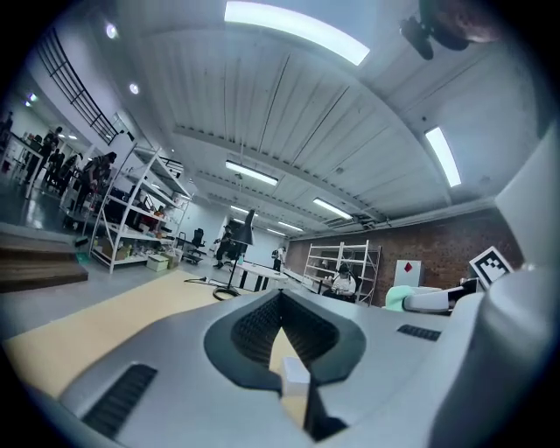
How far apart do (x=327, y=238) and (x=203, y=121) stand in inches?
229.13

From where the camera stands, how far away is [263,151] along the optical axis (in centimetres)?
260.5

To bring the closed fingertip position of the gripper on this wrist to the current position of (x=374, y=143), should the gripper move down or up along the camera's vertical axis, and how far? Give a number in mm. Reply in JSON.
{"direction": "up", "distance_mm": 1311}

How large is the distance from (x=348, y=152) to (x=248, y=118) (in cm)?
181.5

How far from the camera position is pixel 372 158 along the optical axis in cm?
191.5

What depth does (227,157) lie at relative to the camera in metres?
3.022

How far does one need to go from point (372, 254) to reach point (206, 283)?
4384mm

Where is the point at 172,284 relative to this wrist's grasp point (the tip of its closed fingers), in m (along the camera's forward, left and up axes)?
(0.397, 0.532, -0.245)

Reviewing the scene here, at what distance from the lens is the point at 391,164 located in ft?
5.962

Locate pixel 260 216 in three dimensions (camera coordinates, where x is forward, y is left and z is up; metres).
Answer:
(5.243, 0.794, 0.292)

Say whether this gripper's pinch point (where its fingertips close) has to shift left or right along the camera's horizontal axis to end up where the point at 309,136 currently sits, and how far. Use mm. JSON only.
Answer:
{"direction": "right", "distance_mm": 482}

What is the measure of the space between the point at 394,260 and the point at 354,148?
3.108 metres

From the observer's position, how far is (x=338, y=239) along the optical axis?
16.707ft

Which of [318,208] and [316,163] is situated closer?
[316,163]

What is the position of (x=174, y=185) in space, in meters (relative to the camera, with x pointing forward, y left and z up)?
(2.650, 2.566, 0.945)

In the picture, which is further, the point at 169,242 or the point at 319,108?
the point at 169,242

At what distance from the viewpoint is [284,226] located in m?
5.635

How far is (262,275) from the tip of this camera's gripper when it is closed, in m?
1.923

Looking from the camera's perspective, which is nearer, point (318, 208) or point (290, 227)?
point (318, 208)

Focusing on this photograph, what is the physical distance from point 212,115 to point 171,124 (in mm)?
1158

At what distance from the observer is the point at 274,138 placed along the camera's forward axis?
2.198m

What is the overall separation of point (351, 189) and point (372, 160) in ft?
3.400

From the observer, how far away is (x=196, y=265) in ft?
12.764

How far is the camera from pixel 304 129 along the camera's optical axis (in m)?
1.861

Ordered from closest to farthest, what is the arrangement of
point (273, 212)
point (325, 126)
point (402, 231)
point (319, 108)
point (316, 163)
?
point (319, 108) < point (325, 126) < point (316, 163) < point (402, 231) < point (273, 212)

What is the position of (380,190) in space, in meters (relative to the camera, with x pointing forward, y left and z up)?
(2.569, -2.297, 0.772)

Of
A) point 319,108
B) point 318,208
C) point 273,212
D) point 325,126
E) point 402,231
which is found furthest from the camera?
point 273,212
